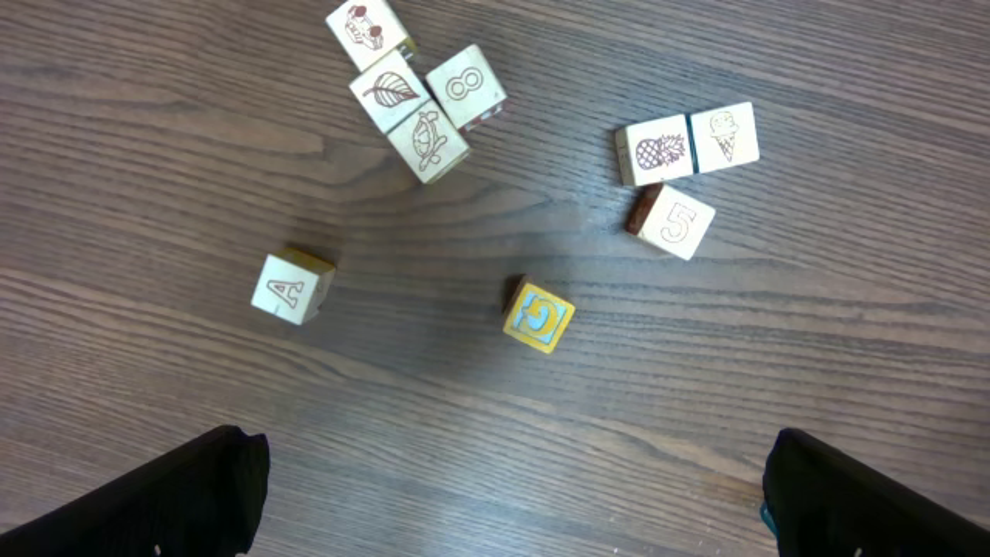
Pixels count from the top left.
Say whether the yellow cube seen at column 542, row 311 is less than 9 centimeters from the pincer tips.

no

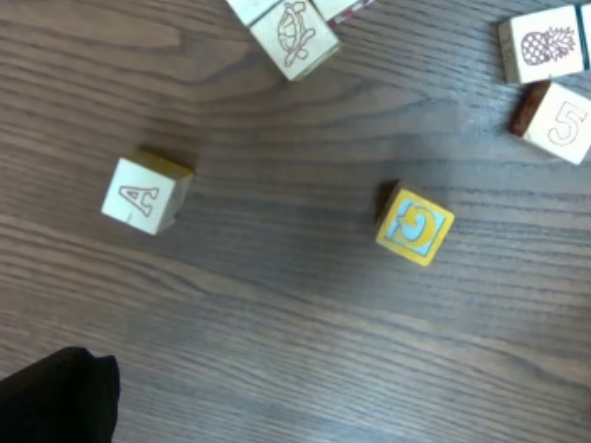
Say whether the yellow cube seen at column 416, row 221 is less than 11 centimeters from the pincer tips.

no

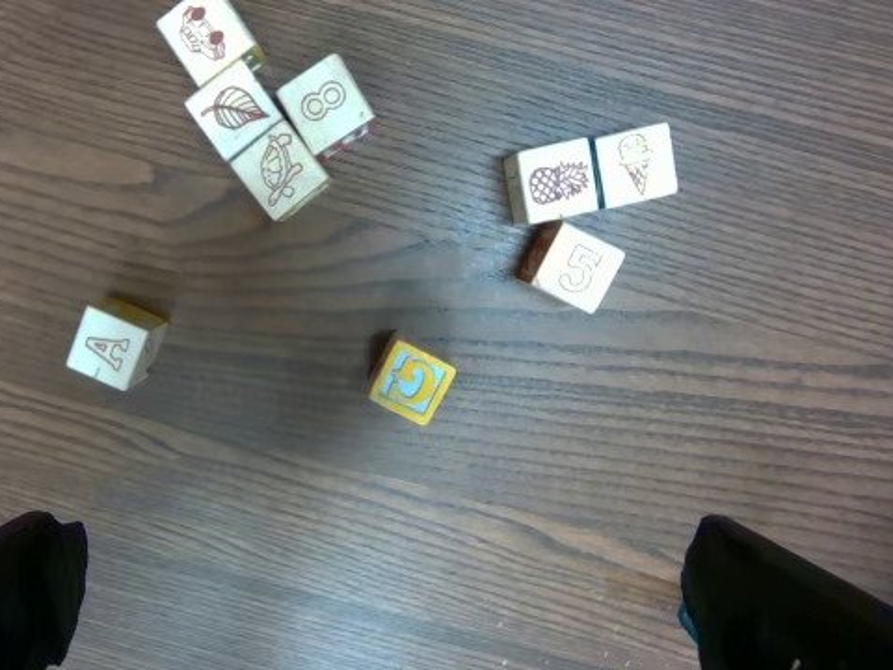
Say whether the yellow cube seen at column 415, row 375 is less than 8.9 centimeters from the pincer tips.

no

